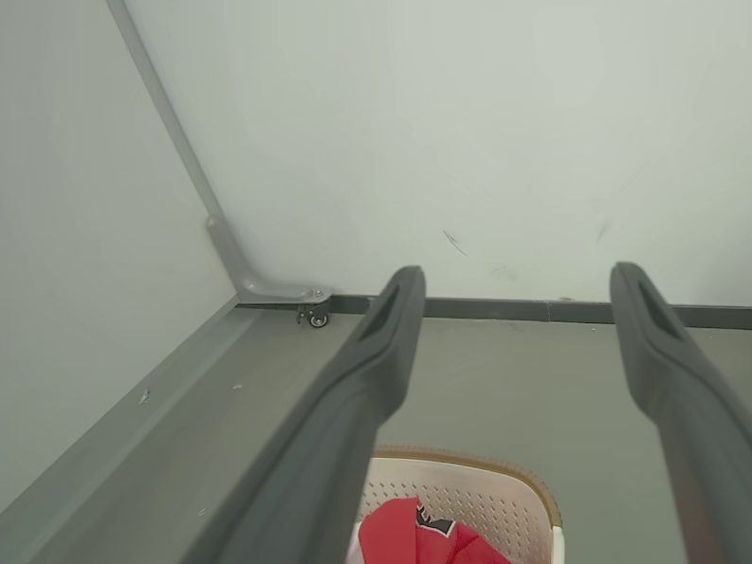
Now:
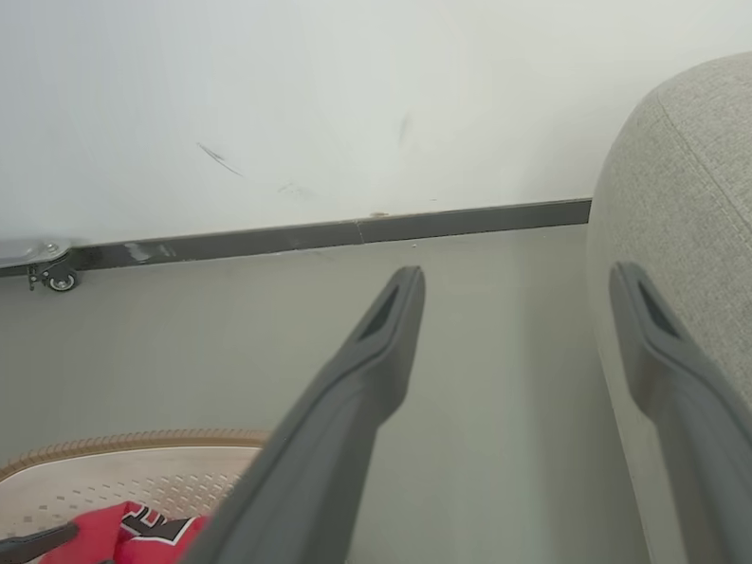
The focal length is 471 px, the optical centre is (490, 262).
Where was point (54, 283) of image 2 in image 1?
[314, 320]
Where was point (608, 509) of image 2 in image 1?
out of view
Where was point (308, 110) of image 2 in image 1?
[530, 213]
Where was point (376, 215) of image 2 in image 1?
[564, 299]
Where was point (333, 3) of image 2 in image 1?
[568, 139]
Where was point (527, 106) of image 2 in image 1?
[716, 224]
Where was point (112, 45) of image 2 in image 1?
[402, 159]
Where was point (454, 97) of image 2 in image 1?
[652, 212]
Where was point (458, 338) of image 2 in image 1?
[636, 420]
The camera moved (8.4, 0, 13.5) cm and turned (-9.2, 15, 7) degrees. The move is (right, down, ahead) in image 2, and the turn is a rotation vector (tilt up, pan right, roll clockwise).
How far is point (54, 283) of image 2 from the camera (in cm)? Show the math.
In image 1: (314, 320)
Lens distortion: too large to triangulate
Depth ≈ 71.8 cm
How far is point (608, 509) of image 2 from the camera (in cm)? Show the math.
In image 1: out of view, so can't triangulate
Depth ≈ 44.1 cm
